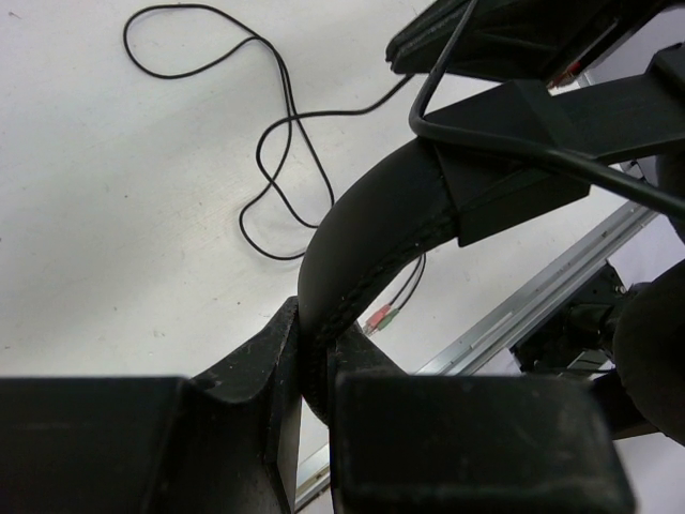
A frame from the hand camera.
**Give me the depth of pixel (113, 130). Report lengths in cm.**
41 cm

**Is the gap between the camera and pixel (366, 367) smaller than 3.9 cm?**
no

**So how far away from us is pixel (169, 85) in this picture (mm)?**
429 mm

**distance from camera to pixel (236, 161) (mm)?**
447 mm

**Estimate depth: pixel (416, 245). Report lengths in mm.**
87 mm

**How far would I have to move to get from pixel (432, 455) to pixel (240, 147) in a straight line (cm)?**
45 cm

